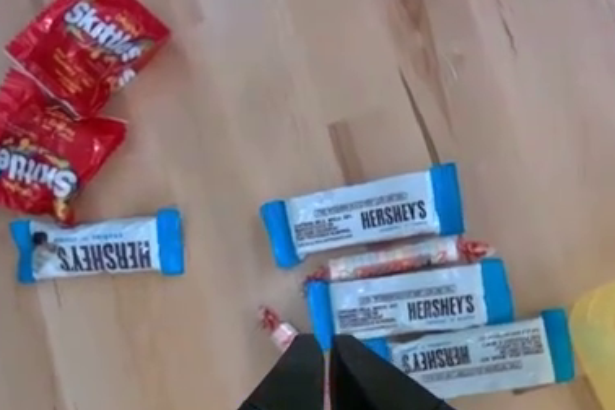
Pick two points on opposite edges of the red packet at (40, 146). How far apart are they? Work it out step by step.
Real size ≈ 6.0 cm
Opposite edges: (11, 207), (59, 108)
Apparent size = √((59 − 11)² + (207 − 108)²) = 110 px
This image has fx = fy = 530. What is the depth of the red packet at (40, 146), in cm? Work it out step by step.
Distance = focal length × real size / apparent size = 530 × 6.0 / 110 = 28.9 cm
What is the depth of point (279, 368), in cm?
8.9
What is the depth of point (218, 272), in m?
0.275
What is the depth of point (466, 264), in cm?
25.0
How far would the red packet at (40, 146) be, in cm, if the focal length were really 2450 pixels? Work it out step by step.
Distance = focal length × real size / apparent size = 2450 × 6.0 / 110 = 133.6 cm
